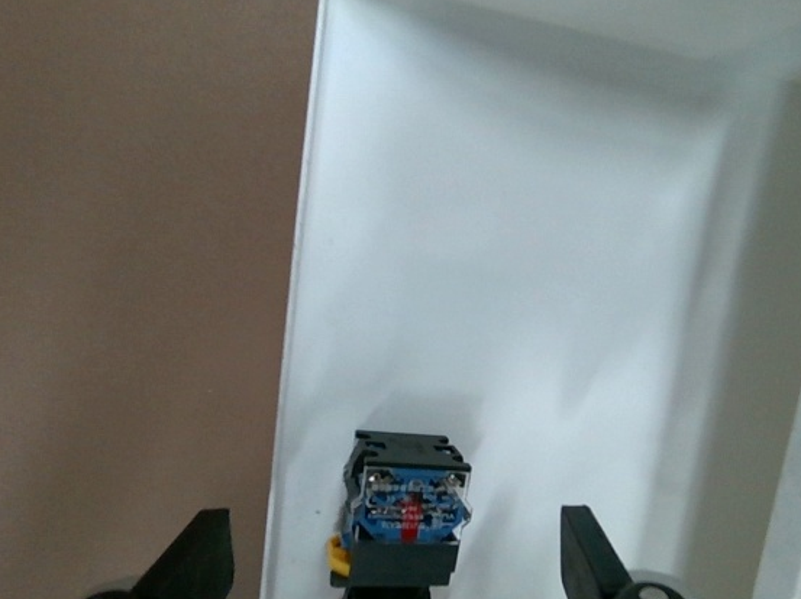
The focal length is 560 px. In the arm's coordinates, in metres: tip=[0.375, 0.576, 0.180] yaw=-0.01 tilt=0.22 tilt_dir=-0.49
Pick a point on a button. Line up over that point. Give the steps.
Button: pixel (403, 515)
Going straight down, the gripper lands at: (387, 486)
Gap right in the image ≈ 0.005 m
Gap up in the image ≈ -0.010 m
Image right, in the arm's axes = (cos(yaw), sin(yaw)) = (cos(-0.01), sin(-0.01)) = (1.000, -0.010)
Image up, in the arm's axes = (-sin(yaw), cos(yaw)) = (0.010, 1.000)
Move = gap right × image right + gap up × image up = 0.005 × (1.000, -0.010) + (-0.010) × (0.010, 1.000) = (0.005, -0.010) m
Target = tip + move = (0.375, 0.576) + (0.005, -0.010) = (0.380, 0.566) m
Distance to move = √(0.005² + (-0.010)²) = 0.011 m
Lined up before moving (within 0.02 m)? 0.011 < 0.02, so yes
